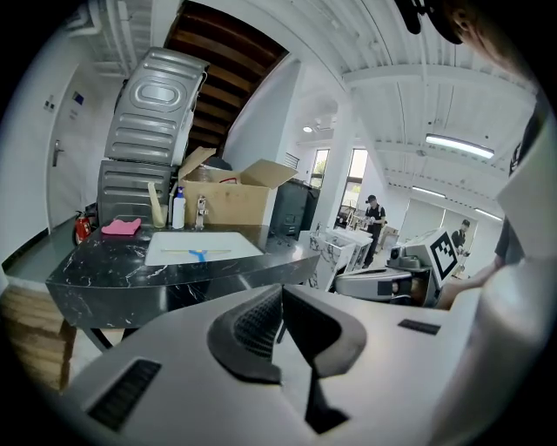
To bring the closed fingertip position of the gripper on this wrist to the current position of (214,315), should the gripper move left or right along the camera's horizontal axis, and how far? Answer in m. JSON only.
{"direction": "left", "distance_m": 0.041}

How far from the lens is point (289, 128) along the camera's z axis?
3.613 feet

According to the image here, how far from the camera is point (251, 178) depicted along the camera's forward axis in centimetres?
108.5

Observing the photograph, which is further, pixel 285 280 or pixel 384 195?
pixel 384 195

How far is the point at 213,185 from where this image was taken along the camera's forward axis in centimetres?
66.1

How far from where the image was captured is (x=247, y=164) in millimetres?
1510

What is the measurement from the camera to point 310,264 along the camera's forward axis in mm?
620

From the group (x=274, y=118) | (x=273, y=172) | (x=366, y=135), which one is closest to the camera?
(x=273, y=172)

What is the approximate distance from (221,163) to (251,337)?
1.73 meters

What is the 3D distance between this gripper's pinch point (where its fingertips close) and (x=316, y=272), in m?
1.17

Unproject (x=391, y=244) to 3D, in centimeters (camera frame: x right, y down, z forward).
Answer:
(468.2, 97.3, 443.2)

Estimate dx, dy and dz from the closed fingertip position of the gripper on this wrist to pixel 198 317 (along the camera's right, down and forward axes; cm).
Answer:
(-4.8, -0.4, -5.8)

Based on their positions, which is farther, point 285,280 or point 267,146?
point 267,146

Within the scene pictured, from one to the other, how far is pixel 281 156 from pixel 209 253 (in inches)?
40.05

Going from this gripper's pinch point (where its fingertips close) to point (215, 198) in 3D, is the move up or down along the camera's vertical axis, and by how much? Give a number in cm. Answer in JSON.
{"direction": "up", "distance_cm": 18.2}

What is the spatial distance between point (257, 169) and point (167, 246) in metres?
0.94

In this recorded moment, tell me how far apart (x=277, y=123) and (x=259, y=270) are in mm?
1348

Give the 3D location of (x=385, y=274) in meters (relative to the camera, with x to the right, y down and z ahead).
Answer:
(0.143, 0.072, 0.138)

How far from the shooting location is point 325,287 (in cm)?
106.5

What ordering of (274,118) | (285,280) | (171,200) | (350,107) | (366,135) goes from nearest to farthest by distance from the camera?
(285,280)
(171,200)
(274,118)
(350,107)
(366,135)

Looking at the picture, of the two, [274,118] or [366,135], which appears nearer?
[274,118]

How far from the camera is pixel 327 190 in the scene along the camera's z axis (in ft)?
5.38

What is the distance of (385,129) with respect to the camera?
5.931 ft

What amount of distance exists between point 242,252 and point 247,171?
904 millimetres

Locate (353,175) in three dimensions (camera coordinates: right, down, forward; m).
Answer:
(3.507, -2.118, 5.453)

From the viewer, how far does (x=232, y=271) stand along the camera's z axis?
0.37m

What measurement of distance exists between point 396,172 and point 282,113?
4.67 metres
